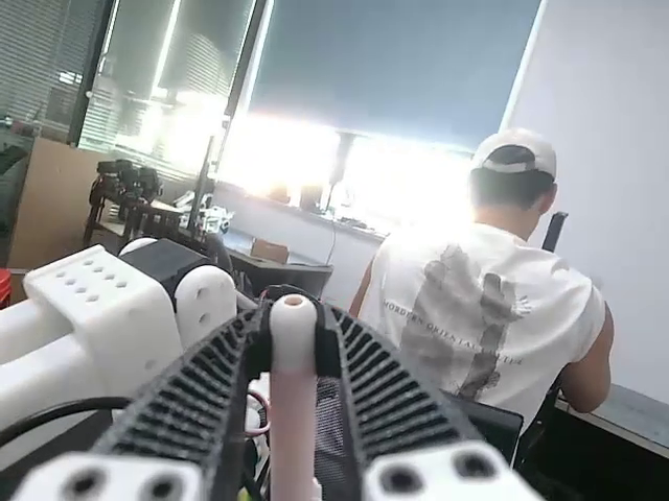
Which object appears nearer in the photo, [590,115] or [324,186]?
[590,115]

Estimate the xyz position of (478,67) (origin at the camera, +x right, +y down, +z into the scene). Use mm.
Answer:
(734, -855, 2310)

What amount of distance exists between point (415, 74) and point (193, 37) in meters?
1.74

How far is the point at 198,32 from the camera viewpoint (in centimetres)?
334.9

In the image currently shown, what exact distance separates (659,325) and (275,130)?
223.8 cm

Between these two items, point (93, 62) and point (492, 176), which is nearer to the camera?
point (492, 176)

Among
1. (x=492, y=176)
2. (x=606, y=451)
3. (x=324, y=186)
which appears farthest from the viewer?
(x=324, y=186)

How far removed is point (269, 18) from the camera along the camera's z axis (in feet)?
10.37

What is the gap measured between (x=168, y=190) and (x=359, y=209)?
141.2 cm

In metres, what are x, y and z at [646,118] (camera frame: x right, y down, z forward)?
(1.241, -0.487, 1.847)

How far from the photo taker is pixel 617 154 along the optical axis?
188.6 centimetres

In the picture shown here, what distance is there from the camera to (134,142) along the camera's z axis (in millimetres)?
3361

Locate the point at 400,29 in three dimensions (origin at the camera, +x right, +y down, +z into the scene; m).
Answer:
(0.402, -1.161, 2.584)

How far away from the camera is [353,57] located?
273.4cm

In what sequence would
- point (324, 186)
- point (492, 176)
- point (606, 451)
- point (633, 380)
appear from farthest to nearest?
point (324, 186)
point (633, 380)
point (606, 451)
point (492, 176)

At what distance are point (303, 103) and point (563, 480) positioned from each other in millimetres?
2357

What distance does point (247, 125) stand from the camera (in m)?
3.14

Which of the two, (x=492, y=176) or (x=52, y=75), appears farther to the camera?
(x=52, y=75)

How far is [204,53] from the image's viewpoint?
3313mm

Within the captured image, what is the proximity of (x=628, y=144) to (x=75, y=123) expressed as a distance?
3.08m

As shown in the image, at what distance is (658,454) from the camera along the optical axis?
3.627ft

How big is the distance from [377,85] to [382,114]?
175mm

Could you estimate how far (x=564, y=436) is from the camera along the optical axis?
1.21 metres
